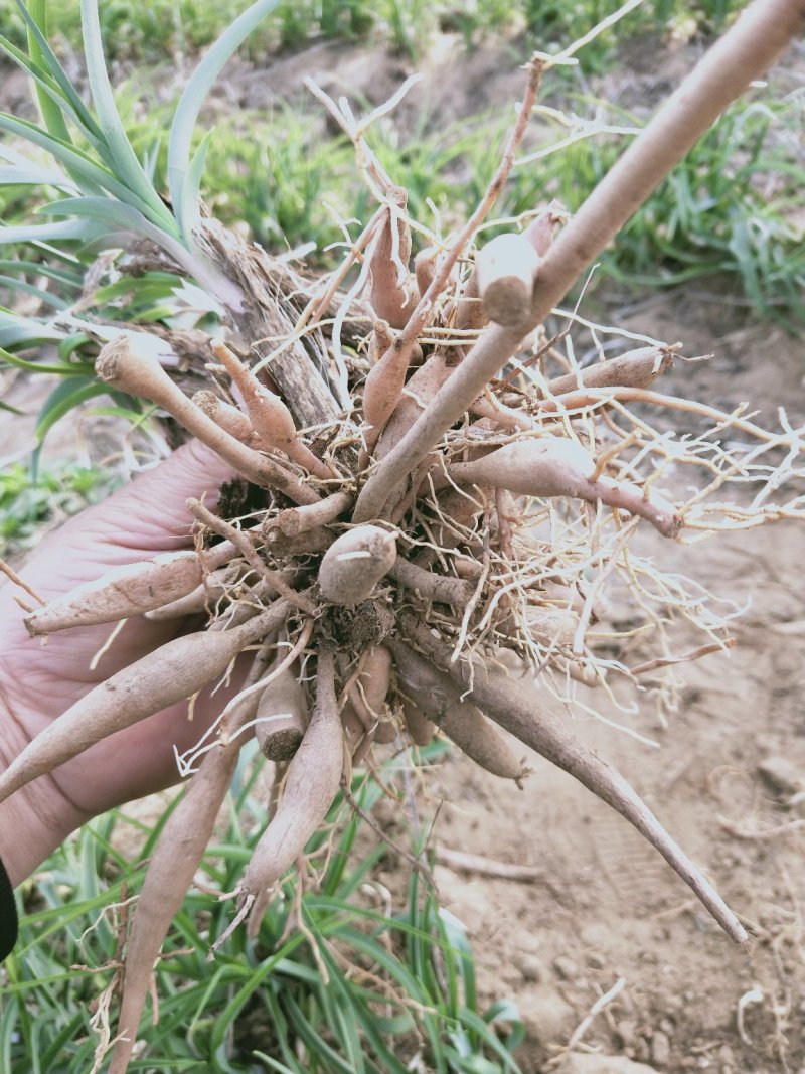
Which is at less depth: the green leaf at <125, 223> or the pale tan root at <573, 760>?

The pale tan root.

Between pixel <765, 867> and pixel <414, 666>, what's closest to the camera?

Pixel <414, 666>.

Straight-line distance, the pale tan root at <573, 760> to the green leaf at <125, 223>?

230 millimetres.

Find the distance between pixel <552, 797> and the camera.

493 millimetres.

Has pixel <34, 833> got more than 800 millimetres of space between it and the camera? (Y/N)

N.

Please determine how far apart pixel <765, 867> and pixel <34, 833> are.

300 millimetres.

